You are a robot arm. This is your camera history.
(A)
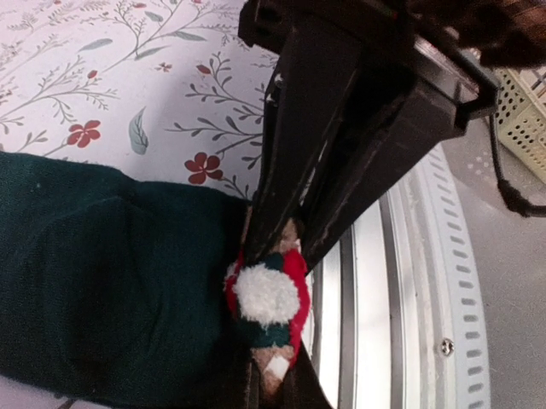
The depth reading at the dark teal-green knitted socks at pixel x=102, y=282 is 2.9 in.
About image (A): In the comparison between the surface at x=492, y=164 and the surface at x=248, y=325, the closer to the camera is the surface at x=248, y=325.
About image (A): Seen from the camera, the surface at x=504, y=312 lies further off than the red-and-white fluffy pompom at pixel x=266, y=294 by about 3.1 in.
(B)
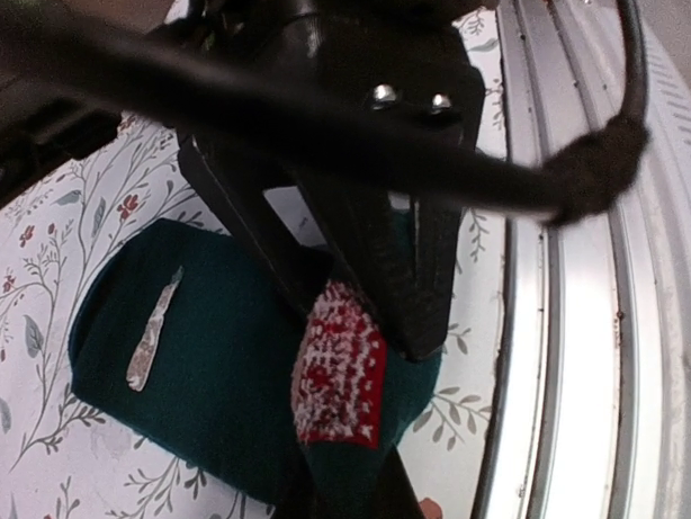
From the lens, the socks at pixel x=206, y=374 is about 4.9 in away.
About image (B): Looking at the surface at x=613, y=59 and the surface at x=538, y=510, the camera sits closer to the surface at x=538, y=510.
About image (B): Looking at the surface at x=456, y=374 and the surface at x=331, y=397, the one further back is the surface at x=456, y=374.
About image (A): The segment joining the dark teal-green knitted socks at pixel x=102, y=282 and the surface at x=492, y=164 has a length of 14.5 in.
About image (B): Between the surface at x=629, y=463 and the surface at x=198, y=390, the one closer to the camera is the surface at x=629, y=463.
